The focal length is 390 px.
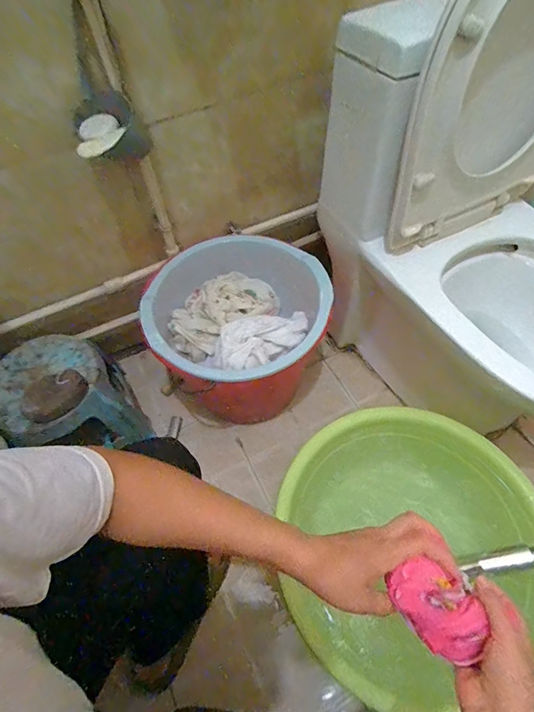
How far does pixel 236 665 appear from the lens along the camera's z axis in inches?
28.17

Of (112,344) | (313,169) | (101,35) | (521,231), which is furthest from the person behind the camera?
(112,344)

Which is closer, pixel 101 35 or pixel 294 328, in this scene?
pixel 101 35

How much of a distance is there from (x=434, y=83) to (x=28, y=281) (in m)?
0.805

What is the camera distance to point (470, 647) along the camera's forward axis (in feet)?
1.269

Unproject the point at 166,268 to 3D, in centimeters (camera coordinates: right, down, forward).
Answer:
(-20.8, -18.2, 79.4)

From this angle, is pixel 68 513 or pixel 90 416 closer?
pixel 68 513

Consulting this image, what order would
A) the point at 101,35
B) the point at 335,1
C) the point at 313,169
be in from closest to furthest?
the point at 101,35
the point at 335,1
the point at 313,169

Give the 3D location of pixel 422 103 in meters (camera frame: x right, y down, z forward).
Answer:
(0.206, -0.336, 0.507)

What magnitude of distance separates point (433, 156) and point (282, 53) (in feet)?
1.228

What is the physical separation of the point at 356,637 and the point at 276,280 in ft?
2.194

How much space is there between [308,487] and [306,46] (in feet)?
2.798

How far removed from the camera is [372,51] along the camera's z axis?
0.523m

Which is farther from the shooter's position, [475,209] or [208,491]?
[475,209]

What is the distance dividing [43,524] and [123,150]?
553 millimetres

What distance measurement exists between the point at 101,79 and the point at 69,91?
0.200 feet

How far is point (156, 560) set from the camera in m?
0.703

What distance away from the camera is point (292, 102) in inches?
31.13

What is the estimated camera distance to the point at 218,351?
2.597 feet

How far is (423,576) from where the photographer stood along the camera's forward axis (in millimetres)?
365

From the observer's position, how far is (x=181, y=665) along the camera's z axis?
2.308 ft

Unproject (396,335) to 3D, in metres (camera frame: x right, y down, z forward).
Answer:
(0.335, -0.054, 1.002)

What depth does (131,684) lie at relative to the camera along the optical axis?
0.663 m
